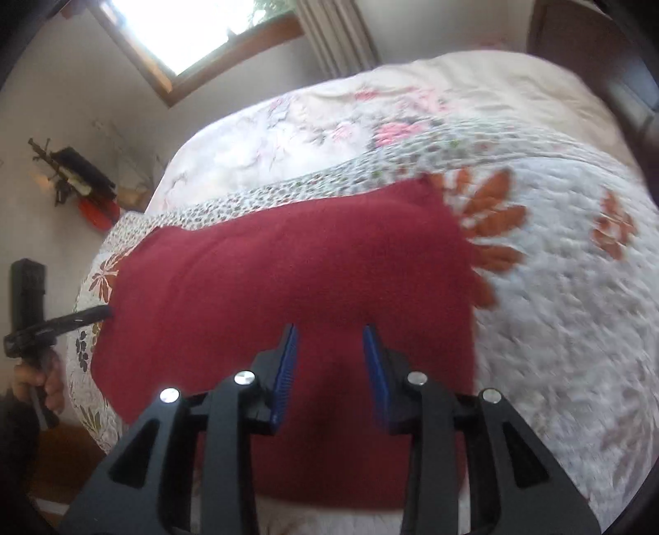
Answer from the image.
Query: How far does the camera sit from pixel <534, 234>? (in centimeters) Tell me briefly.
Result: About 17.1 cm.
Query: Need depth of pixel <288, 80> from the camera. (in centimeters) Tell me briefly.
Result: Estimated at 135.1 cm.
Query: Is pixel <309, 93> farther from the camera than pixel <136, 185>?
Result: no
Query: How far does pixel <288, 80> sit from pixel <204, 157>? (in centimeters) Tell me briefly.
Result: My estimate is 91.8 cm.
